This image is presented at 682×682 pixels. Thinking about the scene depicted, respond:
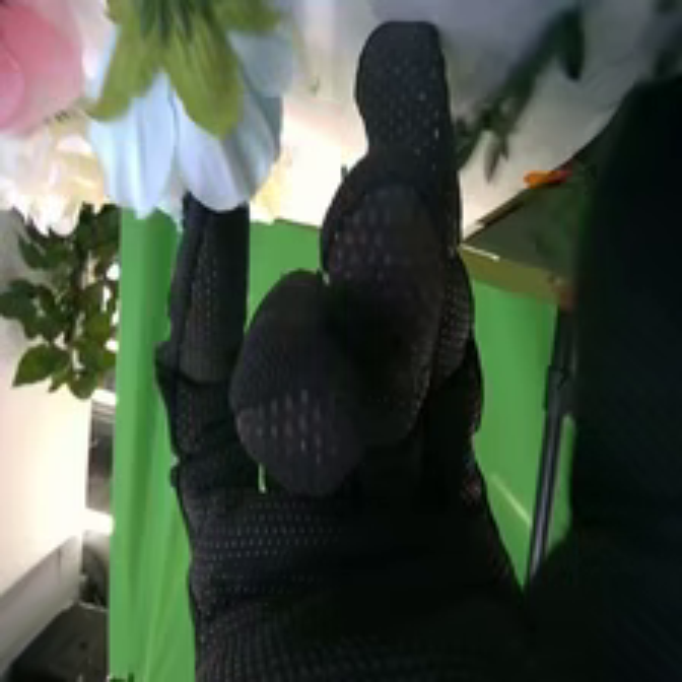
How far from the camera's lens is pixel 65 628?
2.745m

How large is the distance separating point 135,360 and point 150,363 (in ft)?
0.159

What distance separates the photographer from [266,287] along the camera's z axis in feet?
3.981

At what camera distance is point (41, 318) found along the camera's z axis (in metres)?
2.218

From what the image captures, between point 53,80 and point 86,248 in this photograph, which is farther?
point 86,248

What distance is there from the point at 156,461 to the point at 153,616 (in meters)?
0.340

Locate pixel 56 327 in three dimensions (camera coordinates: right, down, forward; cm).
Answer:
(-192.0, -4.2, 227.3)

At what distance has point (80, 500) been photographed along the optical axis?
3031 mm

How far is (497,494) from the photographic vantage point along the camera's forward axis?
3.909 feet

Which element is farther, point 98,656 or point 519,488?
point 98,656

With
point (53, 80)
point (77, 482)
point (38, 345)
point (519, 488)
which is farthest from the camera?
point (77, 482)

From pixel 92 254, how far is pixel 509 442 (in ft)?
8.675

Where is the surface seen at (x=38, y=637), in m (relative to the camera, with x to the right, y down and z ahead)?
(-2.397, 1.321, 2.679)

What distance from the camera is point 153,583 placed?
1.286m

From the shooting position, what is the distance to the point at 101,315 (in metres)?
2.414

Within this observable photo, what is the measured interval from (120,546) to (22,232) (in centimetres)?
167.1

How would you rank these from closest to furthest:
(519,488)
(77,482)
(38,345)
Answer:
(519,488) → (38,345) → (77,482)

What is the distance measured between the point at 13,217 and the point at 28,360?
512 mm

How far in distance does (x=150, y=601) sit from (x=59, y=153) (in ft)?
4.648

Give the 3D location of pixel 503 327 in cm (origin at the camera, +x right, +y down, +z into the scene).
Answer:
(54.5, -2.1, 116.8)

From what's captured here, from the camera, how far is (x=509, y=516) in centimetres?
119.1

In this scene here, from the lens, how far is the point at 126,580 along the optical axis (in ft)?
4.231
